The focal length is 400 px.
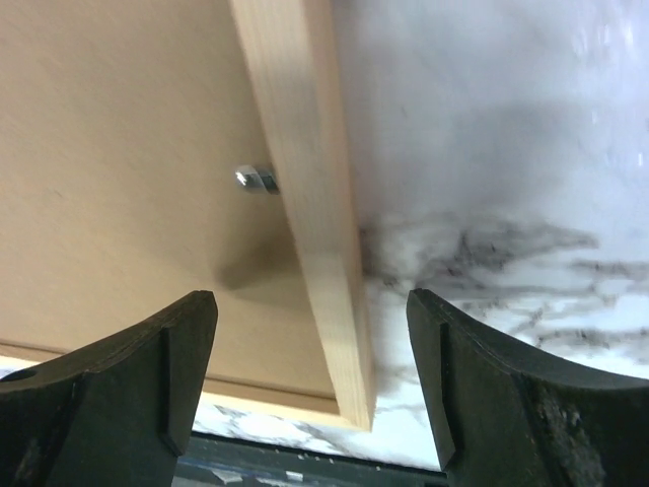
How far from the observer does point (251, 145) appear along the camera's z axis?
0.12m

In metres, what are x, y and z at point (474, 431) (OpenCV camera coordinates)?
(0.032, 0.040, 0.085)

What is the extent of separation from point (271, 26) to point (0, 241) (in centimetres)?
17.7

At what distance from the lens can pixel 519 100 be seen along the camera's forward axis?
96mm

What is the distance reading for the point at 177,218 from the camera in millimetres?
146

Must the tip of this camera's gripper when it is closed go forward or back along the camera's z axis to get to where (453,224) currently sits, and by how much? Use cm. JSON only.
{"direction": "back", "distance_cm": 2.4}

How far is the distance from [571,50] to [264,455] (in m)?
0.35

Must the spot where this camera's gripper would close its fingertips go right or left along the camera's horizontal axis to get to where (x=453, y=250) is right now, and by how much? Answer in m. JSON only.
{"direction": "right", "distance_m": 0.048}

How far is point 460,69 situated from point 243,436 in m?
0.31

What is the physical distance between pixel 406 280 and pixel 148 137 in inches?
3.96

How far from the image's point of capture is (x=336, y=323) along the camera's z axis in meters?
0.14

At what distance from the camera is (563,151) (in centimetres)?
10.1

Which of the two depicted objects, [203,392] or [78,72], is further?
[203,392]

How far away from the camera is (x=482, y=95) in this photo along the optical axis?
9.7 centimetres

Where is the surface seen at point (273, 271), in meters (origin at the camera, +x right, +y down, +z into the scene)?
(-0.021, 0.010, 0.152)

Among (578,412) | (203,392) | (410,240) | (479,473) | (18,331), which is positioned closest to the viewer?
(578,412)

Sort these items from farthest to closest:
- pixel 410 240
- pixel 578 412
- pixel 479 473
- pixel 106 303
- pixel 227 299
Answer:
pixel 106 303, pixel 227 299, pixel 410 240, pixel 479 473, pixel 578 412

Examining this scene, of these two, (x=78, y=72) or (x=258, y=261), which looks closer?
(x=78, y=72)

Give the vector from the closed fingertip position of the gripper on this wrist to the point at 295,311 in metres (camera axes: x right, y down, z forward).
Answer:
(-0.007, 0.008, 0.016)

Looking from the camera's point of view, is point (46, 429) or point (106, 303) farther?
point (106, 303)

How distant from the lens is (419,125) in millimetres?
106

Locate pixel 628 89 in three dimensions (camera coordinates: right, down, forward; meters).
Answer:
(0.068, -0.035, 0.089)

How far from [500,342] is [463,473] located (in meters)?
0.03

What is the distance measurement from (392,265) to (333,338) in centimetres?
3.5

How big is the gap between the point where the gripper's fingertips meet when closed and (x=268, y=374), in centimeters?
7.7

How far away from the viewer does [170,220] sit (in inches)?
5.79

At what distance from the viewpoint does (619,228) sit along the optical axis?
0.11 metres
